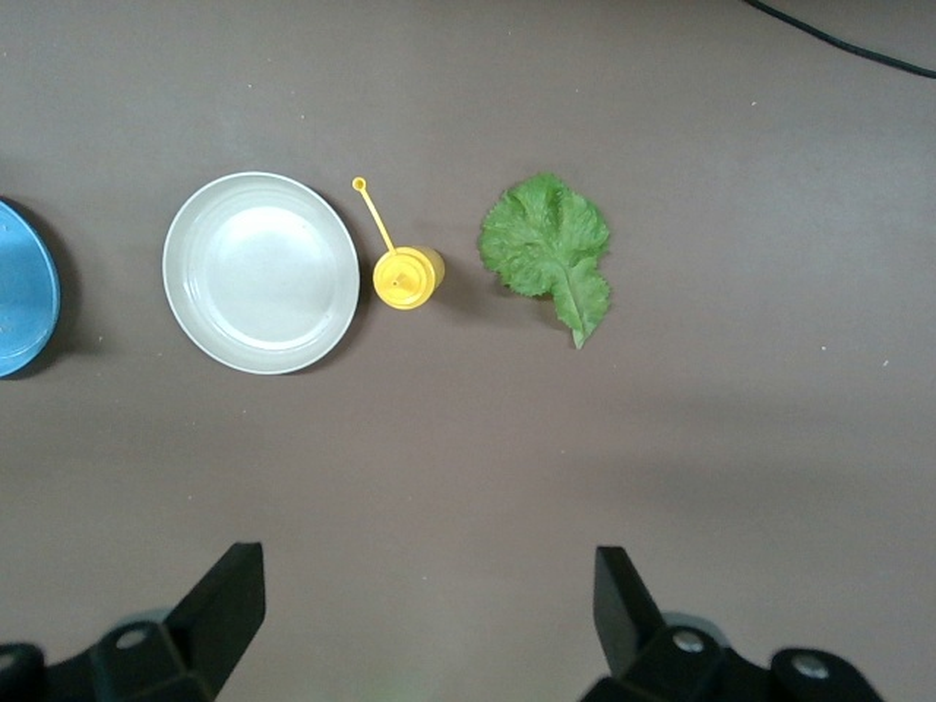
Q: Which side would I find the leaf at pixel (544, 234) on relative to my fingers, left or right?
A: Right.
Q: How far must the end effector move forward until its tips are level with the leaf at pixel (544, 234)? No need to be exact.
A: ~16 inches.
